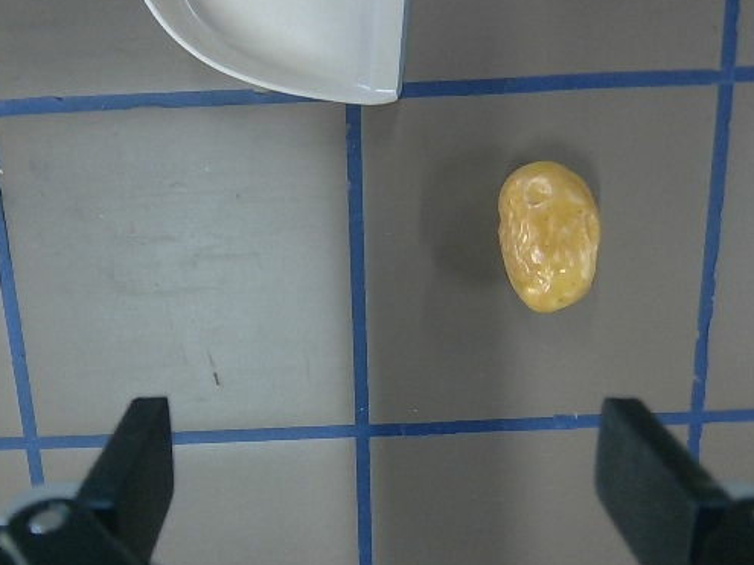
Query: After a 520 mm push forward along its pointing axis, is the end effector still shy of the potato? Yes or no?
Result: No.
Query: Tell me whether the potato is left or right of the end effector.
Result: I'm going with right.
